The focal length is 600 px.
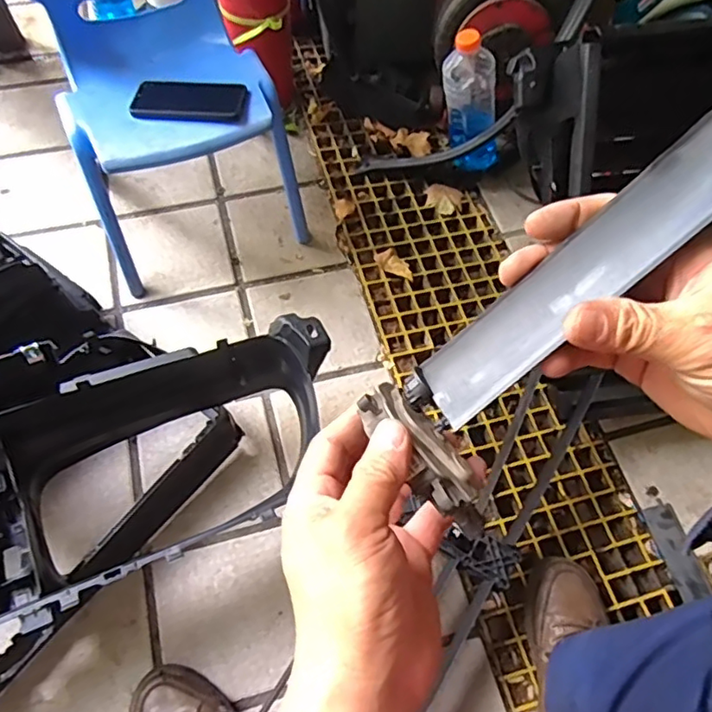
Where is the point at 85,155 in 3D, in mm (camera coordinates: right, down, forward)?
(-399, -297, 881)

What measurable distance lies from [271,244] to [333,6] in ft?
1.686

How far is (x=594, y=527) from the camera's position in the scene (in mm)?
911

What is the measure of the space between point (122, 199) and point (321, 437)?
1001 millimetres

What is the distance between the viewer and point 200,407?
84.9cm

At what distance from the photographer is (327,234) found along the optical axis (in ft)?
3.763

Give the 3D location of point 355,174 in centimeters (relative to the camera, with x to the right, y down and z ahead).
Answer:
(-0.1, -37.4, 122.6)

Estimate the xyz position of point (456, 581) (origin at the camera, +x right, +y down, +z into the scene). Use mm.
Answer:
(142, 318, 842)

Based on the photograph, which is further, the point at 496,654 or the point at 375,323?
the point at 375,323

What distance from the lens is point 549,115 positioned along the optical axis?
815 mm

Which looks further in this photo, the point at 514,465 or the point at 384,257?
the point at 384,257

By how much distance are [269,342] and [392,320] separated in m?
0.319

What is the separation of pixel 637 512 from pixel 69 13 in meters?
1.156

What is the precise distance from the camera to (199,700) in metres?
0.721

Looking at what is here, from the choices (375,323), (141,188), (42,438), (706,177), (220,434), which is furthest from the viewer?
(141,188)

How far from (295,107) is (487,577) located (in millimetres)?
1042

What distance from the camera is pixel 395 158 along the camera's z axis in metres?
1.242

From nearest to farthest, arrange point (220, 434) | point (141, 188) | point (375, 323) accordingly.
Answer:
point (220, 434) → point (375, 323) → point (141, 188)

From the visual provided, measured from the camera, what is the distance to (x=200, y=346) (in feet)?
3.284

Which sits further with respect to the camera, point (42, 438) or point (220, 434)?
point (220, 434)

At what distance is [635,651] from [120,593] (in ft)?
2.096

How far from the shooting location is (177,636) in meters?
0.802

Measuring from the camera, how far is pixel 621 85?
37.20 inches
